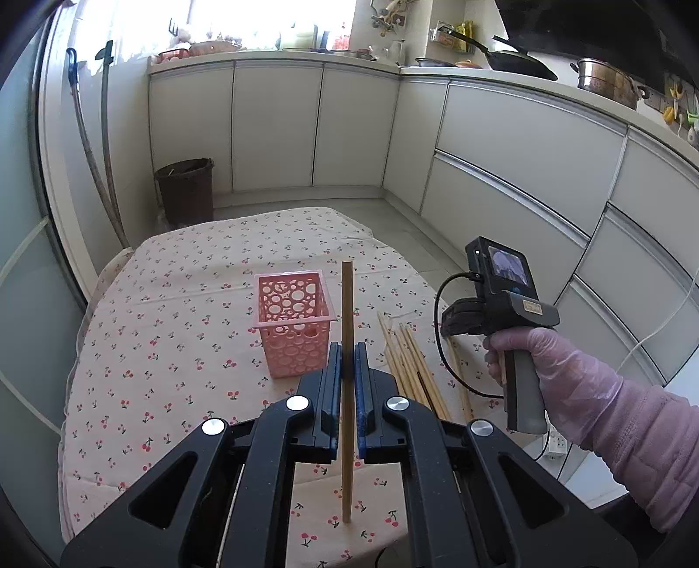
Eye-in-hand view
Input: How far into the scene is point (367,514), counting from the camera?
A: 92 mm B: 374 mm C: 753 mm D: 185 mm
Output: D
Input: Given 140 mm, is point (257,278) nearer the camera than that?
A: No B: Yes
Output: A
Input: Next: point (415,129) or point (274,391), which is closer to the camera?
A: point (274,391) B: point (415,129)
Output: A
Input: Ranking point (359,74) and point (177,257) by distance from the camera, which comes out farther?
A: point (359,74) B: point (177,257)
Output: A
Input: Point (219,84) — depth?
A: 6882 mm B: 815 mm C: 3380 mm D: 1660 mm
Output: B
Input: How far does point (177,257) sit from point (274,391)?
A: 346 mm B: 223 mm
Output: A
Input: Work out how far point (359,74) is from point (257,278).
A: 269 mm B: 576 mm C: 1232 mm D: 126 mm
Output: C
